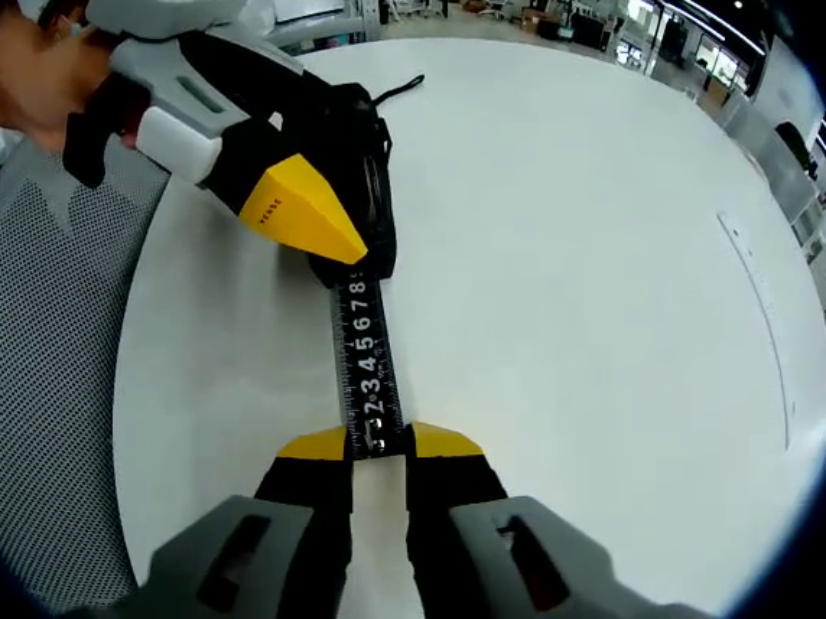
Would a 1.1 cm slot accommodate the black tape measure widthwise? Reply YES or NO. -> NO.
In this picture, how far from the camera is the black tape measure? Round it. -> 13 cm.
